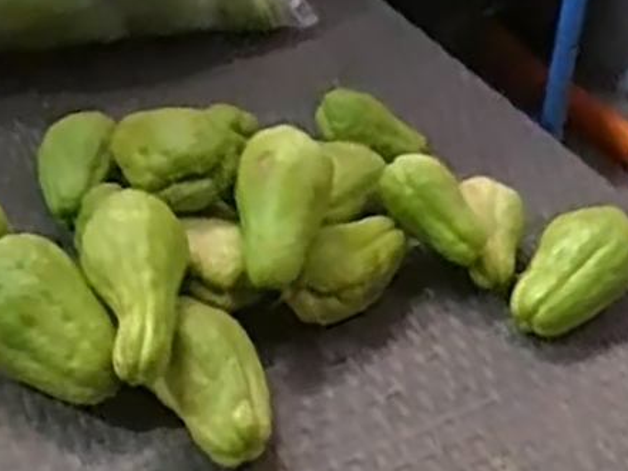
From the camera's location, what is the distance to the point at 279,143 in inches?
31.74

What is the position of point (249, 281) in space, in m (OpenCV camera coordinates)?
(-0.048, 0.034, 0.784)

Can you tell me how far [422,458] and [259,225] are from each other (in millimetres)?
205

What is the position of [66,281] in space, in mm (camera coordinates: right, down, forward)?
(-173, 32, 722)

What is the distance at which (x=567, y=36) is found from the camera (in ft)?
5.264

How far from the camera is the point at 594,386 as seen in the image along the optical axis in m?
0.799

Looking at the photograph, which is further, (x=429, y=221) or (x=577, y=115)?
(x=577, y=115)

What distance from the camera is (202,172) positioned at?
816mm

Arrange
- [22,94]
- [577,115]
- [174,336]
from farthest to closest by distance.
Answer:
[577,115], [22,94], [174,336]

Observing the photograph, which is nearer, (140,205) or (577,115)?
(140,205)

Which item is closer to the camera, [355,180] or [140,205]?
[140,205]

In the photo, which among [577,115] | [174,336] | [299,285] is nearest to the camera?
[174,336]

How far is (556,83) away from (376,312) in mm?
800

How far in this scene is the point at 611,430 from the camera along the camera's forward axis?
76.3 centimetres

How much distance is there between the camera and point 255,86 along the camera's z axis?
1.135m

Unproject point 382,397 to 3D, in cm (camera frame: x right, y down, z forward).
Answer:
(5.0, 12.0, 77.7)

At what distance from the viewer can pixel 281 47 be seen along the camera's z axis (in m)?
1.120

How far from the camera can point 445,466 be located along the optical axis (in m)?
0.726

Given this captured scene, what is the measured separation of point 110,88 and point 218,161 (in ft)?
0.950

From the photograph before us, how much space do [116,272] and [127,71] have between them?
0.371 m

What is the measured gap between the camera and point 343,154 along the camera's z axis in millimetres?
895

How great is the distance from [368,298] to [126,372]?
21.8 cm

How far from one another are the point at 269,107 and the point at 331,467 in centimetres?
53.9
